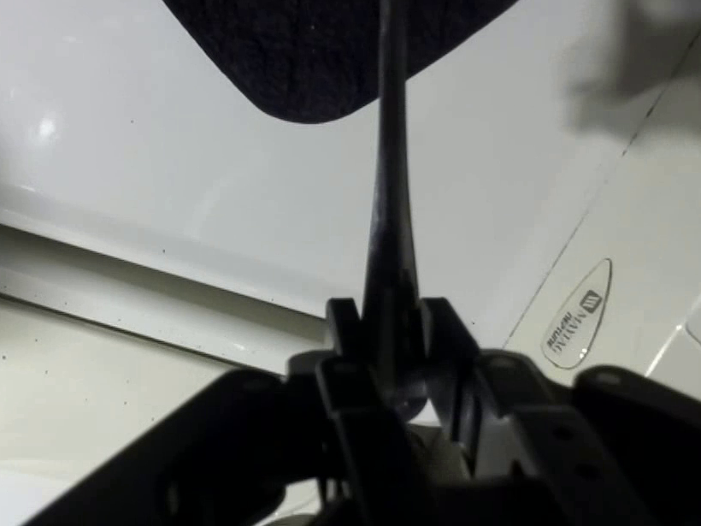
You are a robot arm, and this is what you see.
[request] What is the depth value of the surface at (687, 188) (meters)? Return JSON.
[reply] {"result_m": 0.313}
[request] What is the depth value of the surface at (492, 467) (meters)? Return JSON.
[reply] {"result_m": 0.121}
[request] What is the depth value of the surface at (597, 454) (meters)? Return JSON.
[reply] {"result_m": 0.100}
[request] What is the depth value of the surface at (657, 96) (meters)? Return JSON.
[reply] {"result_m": 0.324}
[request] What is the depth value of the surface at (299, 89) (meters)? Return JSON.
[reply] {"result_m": 0.294}
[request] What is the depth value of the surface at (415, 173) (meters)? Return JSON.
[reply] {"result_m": 0.329}
